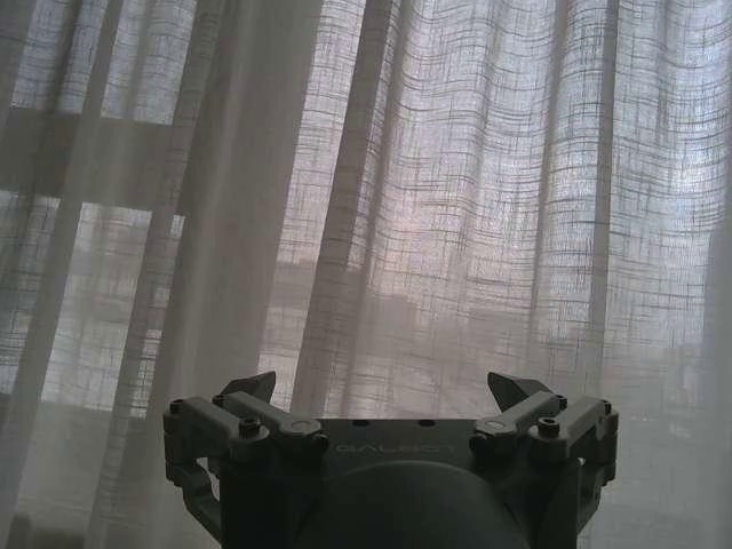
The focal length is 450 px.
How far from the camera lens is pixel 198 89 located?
493 millimetres

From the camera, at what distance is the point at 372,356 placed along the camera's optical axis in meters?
0.45

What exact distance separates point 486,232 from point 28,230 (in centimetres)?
47.7

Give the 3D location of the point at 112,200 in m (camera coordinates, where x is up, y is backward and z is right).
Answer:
(0.084, -0.475, -0.264)

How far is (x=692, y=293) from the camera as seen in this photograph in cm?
46.6

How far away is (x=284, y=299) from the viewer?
1.569 feet

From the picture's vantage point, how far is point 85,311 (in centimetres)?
47.1

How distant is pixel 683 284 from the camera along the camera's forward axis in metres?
0.47

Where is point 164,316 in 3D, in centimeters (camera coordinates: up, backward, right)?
(-3.8, -45.3, -19.9)

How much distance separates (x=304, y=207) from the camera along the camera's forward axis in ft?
1.63

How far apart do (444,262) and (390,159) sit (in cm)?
12.7

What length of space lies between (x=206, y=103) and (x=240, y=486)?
0.47m

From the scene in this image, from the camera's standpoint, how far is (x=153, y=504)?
44.2cm

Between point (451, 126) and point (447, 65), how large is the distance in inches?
2.89

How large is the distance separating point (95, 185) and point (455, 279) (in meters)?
0.39

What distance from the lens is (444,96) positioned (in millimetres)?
496

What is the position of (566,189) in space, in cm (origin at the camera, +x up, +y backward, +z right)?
(8.4, -41.8, 19.4)

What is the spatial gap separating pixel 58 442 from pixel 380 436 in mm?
481
